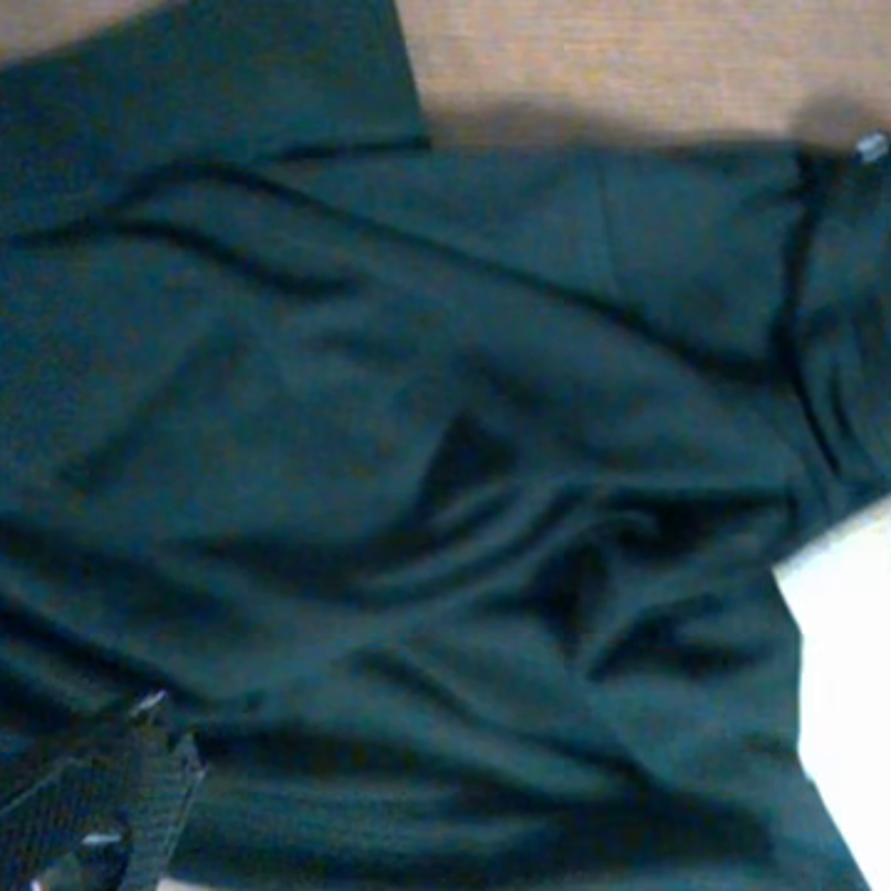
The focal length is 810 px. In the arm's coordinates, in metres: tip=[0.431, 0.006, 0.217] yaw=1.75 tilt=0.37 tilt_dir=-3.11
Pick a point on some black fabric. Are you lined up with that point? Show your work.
Black fabric: at (335, 429)
Going straight down, the gripper lands at: (526, 499)
Gap right in the image ≈ -0.076 m
Gap up in the image ≈ 0.025 m
Image right, in the arm's axes = (cos(yaw), sin(yaw)) = (cos(1.75), sin(1.75)) = (-0.178, 0.984)
Image up, in the arm's axes = (-sin(yaw), cos(yaw)) = (-0.984, -0.178)
Move = gap right × image right + gap up × image up = -0.076 × (-0.178, 0.984) + 0.025 × (-0.984, -0.178) = (-0.011, -0.079) m
Target = tip + move = (0.431, 0.006) + (-0.011, -0.079) = (0.420, -0.073) m
Length of the move = √((-0.011)² + (-0.079)²) = 0.080 m
Lined up (within 0.02 m)? 0.080 ≥ 0.02, so no
